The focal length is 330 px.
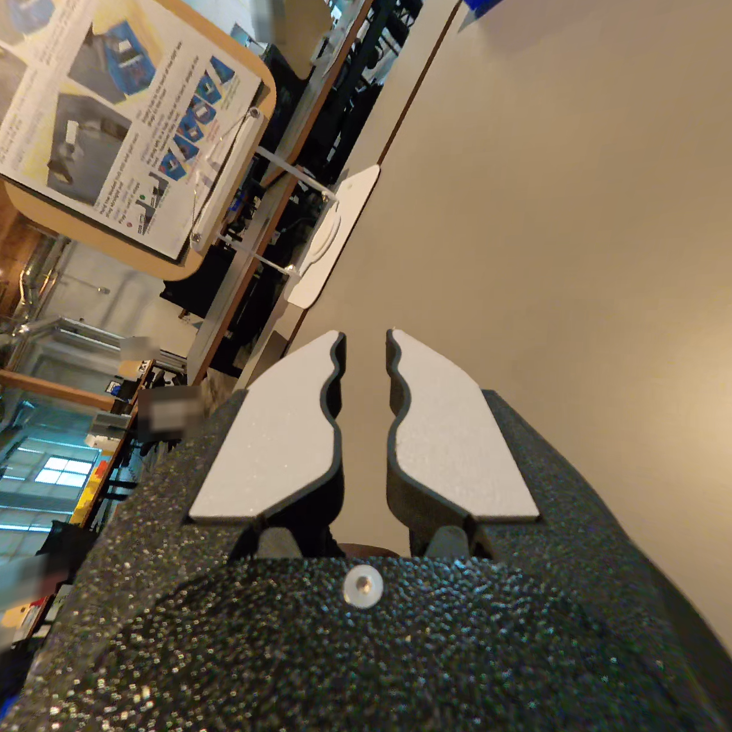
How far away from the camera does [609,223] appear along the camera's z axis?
0.170 m

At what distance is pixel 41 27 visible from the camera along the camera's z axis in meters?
0.399

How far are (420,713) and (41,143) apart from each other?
0.640m

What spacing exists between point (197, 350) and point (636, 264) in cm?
211.5

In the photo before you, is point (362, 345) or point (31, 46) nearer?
point (362, 345)

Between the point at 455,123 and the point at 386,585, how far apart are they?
409 millimetres

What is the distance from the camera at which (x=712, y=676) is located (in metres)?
0.096

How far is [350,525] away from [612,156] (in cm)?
28.0

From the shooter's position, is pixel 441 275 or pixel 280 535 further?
pixel 441 275

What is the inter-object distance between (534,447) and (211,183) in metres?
0.546

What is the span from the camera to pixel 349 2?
185.3 centimetres

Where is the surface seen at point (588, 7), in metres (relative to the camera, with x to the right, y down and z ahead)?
(0.165, -0.267, 0.243)

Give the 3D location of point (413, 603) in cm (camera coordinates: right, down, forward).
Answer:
(0.7, 3.5, 4.9)

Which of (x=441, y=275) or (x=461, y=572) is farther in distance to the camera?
(x=441, y=275)

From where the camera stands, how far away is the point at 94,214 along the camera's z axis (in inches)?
17.21

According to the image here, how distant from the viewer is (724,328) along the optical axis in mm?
120

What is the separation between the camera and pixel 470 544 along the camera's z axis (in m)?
0.064

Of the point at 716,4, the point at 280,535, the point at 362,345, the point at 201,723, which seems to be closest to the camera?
the point at 201,723

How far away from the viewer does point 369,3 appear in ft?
4.890

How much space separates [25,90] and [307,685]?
2.179ft

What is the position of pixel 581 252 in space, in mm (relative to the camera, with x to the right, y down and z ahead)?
(115, -61, 175)

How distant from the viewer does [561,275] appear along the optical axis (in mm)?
180

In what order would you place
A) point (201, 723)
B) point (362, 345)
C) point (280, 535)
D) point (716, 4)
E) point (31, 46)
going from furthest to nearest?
point (31, 46) → point (362, 345) → point (716, 4) → point (280, 535) → point (201, 723)
